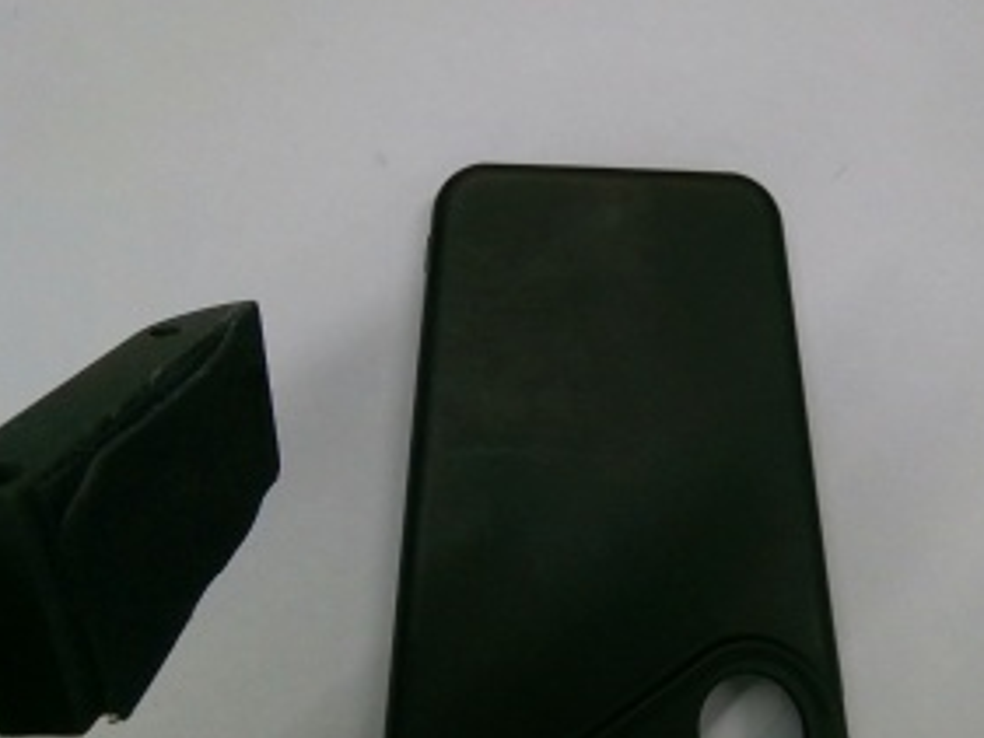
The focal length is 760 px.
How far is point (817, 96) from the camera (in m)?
0.199
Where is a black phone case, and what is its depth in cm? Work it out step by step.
Pixel: (614, 547)
Edge pixels: (414, 458), (807, 458)
Size in pixels = 807 - 414 = 393 px
Real size: about 7.5 cm
Depth = focal length * real size / size in pixels = 760 * 7.5 / 393 = 14.5 cm
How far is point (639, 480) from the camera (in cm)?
14.4
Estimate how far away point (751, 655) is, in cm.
13.2
